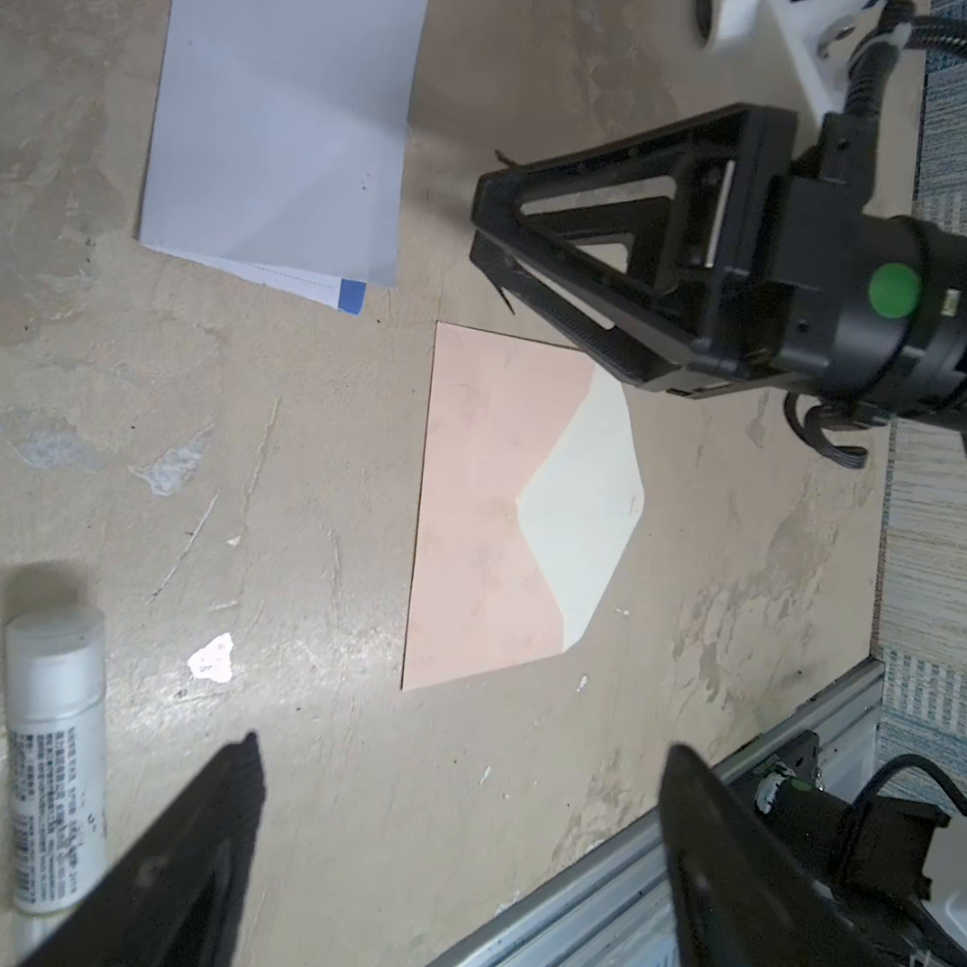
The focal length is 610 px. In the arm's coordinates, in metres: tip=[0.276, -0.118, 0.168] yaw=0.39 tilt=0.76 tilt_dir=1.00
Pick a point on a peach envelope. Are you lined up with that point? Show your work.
Peach envelope: at (483, 511)
Where the gripper would land if it went straight down: (180, 566)
Gap right in the picture ≈ 0.142 m
Gap up in the picture ≈ 0.003 m
Picture right, in the arm's axes = (cos(yaw), sin(yaw)) = (cos(0.39), sin(0.39)) = (0.925, 0.380)
Picture up, in the arm's axes = (-sin(yaw), cos(yaw)) = (-0.380, 0.925)
Move = gap right × picture right + gap up × picture up = 0.142 × (0.925, 0.380) + 0.003 × (-0.380, 0.925) = (0.130, 0.057) m
Target = tip + move = (0.276, -0.118) + (0.130, 0.057) = (0.406, -0.061) m
Distance to move = √(0.130² + 0.057²) = 0.142 m
Lined up (within 0.02 m)? 0.142 ≥ 0.02, so no
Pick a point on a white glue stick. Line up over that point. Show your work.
White glue stick: at (52, 734)
Where the gripper would land if it went straight down: (180, 566)
Gap right in the picture ≈ -0.041 m
Gap up in the picture ≈ -0.034 m
Picture right, in the arm's axes = (cos(yaw), sin(yaw)) = (cos(0.39), sin(0.39)) = (0.925, 0.380)
Picture up, in the arm's axes = (-sin(yaw), cos(yaw)) = (-0.380, 0.925)
Move = gap right × picture right + gap up × picture up = -0.041 × (0.925, 0.380) + (-0.034) × (-0.380, 0.925) = (-0.025, -0.047) m
Target = tip + move = (0.276, -0.118) + (-0.025, -0.047) = (0.251, -0.165) m
Distance to move = √((-0.025)² + (-0.047)²) = 0.053 m
Lined up before the move (within 0.02 m)? 0.053 ≥ 0.02, so no
